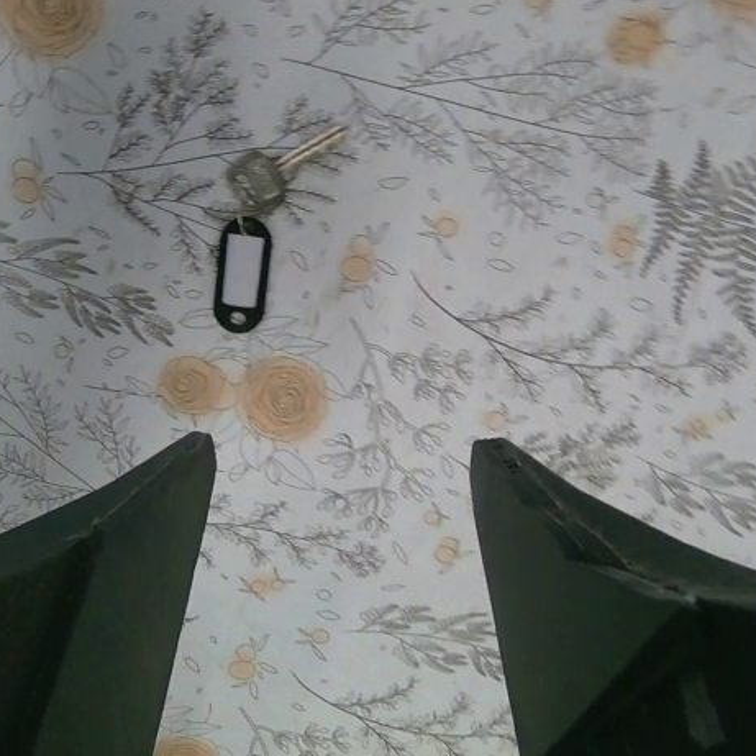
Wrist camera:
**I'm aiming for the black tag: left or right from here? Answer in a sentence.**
Pretty sure it's left.

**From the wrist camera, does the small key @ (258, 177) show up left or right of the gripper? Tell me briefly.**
left

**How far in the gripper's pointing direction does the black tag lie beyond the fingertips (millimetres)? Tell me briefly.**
About 122 mm, forward only.

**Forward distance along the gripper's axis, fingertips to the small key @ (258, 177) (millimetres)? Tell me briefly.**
Something like 146 mm.

